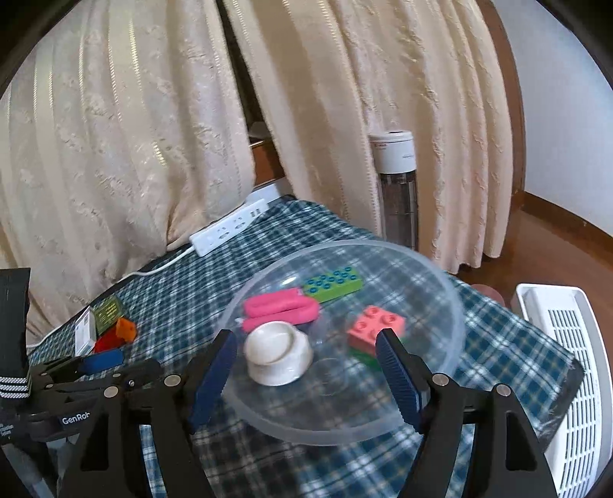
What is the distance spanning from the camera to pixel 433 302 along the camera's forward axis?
0.213 m

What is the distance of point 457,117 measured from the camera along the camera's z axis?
2.081 feet

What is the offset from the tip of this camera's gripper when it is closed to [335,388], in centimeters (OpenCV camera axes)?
(2.1, 6.0, 4.6)

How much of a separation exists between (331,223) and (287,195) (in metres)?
0.256

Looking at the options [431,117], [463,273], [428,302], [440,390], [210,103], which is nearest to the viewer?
[440,390]

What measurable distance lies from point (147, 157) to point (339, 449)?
1.869 ft

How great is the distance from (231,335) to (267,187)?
542 millimetres

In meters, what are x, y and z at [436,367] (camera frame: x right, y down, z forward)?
(0.104, 0.080, 0.160)

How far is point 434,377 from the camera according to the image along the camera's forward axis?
73 mm

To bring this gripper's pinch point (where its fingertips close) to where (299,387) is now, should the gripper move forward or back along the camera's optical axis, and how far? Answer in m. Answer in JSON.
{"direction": "forward", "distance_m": 0.055}

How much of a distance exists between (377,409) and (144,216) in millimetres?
519

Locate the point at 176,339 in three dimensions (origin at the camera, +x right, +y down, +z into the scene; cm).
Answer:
(-17.3, 9.2, 26.7)

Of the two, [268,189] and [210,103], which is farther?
[268,189]

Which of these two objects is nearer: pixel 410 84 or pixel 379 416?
pixel 379 416

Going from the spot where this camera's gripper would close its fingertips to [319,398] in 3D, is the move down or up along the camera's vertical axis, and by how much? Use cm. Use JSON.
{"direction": "down", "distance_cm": 6.8}

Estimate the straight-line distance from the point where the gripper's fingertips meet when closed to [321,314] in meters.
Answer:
0.115

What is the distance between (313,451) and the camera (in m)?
0.135

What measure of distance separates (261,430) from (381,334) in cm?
10.4

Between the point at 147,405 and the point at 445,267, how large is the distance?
4.270 ft

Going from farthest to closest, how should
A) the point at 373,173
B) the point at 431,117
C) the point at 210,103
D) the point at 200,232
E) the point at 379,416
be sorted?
the point at 431,117
the point at 373,173
the point at 200,232
the point at 210,103
the point at 379,416

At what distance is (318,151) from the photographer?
518 mm

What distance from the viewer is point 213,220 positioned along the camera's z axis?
45.1 centimetres

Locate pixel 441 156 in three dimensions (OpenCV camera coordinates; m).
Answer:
(0.429, -0.363, 0.607)

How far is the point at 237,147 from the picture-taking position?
1.324 feet

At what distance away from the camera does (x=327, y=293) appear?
0.253m

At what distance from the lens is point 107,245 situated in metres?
0.428

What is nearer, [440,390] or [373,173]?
[440,390]
